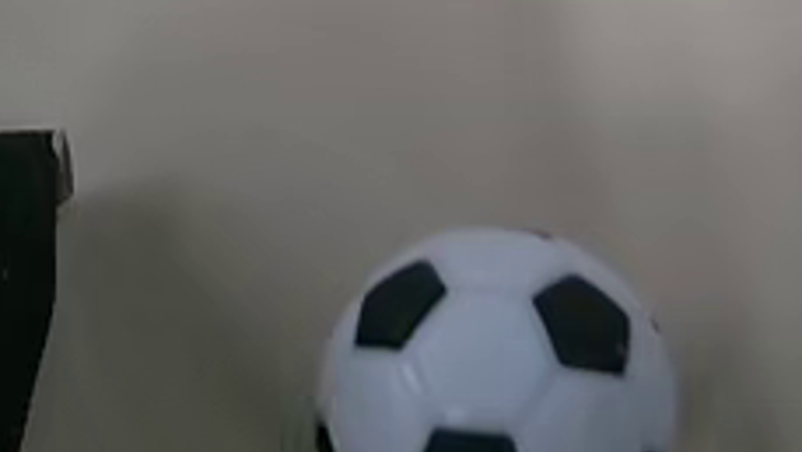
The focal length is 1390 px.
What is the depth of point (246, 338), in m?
0.102
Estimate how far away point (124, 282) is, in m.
0.104
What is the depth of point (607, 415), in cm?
8.5
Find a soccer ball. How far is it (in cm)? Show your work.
Pixel: (495, 411)
Endpoints: (316, 413), (677, 413)
Size in pixels = 677 - 316 = 361 px
Actual size ≈ 2.3 cm
Distance from the camera = focal length * actual size / size in pixels = 1390 * 2.3 / 361 = 8.9 cm
